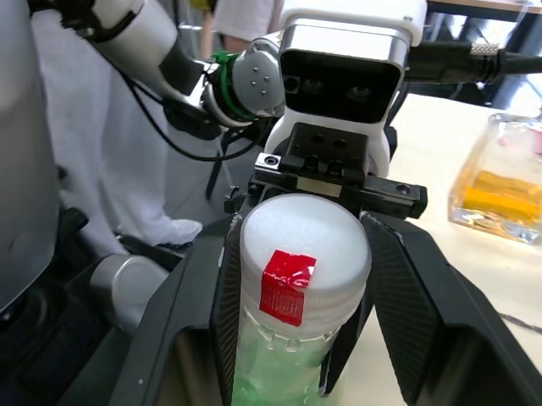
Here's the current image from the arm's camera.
How much depth separates the point at column 252, row 289 from the point at column 488, row 180 (centimeters)? Answer in a sentence. The depth of the point at column 488, row 180 exceeds that of the point at column 252, row 289 by 25.8 centimeters.
How much depth separates the point at column 494, row 246 from the point at column 124, row 220 (centimeters)? Answer in a sentence. The depth of the point at column 124, row 220 exceeds that of the point at column 494, row 246 by 72.1 centimeters.
How much depth separates the point at column 303, row 357 from the point at column 131, row 271 (centimeters)? Answer in a sentence. The depth of the point at column 131, row 271 exceeds that of the point at column 303, row 357 by 32.1 centimeters.
How far is it from the point at column 494, row 246 over to the point at column 303, row 357 (centimeters)? Answer in a sentence. The point at column 494, row 246 and the point at column 303, row 357 are 34.2 centimeters apart.
Estimate the distance from the camera to the point at column 339, row 132. (Unit: centimeters) Answer in a sentence. The depth of the point at column 339, row 132 is 14.4 centimeters.
Between the point at column 124, row 220 and the point at column 488, row 180, how far is it (centimeters)? Answer in a sentence. The straight-line distance between the point at column 488, row 180 and the point at column 124, row 220 is 101.9 centimeters.
distance the point at column 131, row 271 and the point at column 252, row 289
(Unit: centimeters) Answer in a sentence. The actual distance between the point at column 131, row 271 and the point at column 252, row 289 is close to 38.8 centimeters.
